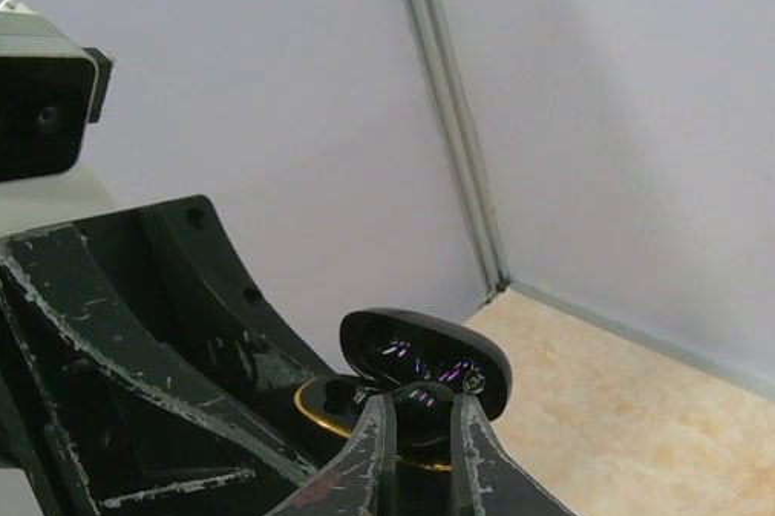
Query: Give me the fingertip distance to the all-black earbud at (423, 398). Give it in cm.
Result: 0.4 cm
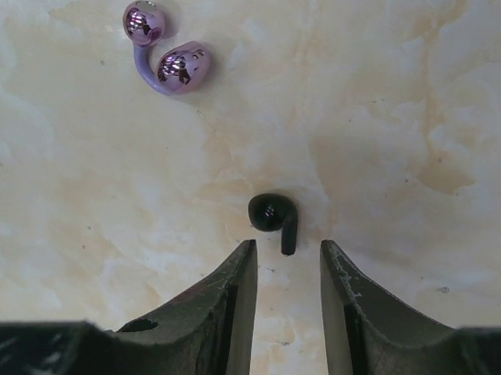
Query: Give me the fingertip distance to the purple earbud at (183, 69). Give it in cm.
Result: 7.3 cm
